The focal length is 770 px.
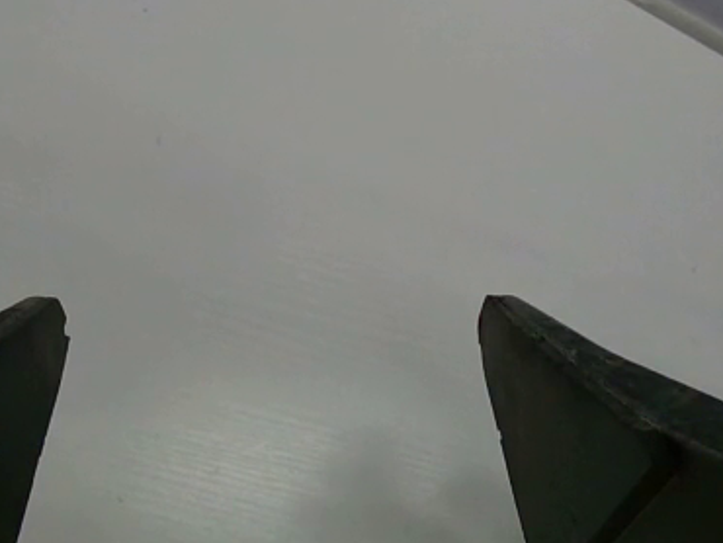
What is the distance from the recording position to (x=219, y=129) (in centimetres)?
36.3

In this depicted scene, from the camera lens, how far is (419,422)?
382 millimetres

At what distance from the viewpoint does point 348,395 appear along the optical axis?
366 millimetres

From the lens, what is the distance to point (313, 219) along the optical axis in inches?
14.89

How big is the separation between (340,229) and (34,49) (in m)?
0.167

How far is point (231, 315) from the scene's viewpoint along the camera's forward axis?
1.128ft

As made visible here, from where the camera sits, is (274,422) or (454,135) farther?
(454,135)

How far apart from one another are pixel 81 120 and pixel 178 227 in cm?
6.4

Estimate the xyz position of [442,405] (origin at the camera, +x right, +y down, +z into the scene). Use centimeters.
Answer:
(4.0, 6.7, 39.2)

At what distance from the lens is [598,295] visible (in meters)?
0.469

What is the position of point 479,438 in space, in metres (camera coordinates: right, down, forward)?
(0.059, 0.084, 0.398)

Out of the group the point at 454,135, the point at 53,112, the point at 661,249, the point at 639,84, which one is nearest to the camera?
the point at 53,112

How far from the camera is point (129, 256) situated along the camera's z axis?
0.325 meters

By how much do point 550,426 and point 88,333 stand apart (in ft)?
0.787

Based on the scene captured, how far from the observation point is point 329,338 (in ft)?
1.205

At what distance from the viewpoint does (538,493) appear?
120 millimetres

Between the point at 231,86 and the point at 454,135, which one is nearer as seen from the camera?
the point at 231,86

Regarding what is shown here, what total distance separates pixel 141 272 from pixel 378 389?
4.98 inches

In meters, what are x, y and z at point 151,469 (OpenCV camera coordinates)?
(-0.086, 0.081, 0.310)

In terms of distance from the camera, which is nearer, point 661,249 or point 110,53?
point 110,53

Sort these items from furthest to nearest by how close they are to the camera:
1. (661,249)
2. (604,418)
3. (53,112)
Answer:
1. (661,249)
2. (53,112)
3. (604,418)

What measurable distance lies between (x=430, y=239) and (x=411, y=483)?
4.95 inches

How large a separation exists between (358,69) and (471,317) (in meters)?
0.148
